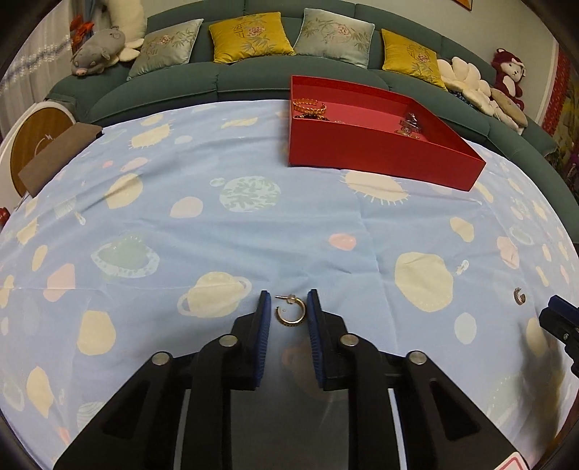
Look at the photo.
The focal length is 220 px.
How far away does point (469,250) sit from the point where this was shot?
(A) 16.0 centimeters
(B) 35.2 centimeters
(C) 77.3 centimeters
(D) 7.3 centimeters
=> A
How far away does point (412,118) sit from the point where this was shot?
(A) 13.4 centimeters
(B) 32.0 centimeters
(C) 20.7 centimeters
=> B
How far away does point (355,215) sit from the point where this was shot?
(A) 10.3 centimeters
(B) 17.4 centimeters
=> B
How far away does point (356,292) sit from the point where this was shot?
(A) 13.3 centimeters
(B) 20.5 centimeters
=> A
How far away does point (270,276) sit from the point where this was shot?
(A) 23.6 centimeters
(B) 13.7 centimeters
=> B
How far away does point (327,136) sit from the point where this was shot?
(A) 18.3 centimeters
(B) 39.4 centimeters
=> A
